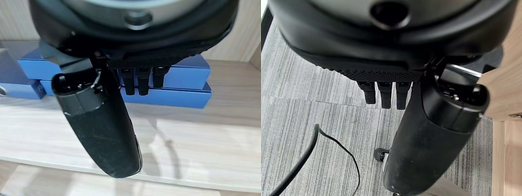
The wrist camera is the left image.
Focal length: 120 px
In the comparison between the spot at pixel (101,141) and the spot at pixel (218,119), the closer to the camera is the spot at pixel (101,141).
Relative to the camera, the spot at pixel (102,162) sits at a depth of 2.9 in.
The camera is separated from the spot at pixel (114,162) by 3.0 in.
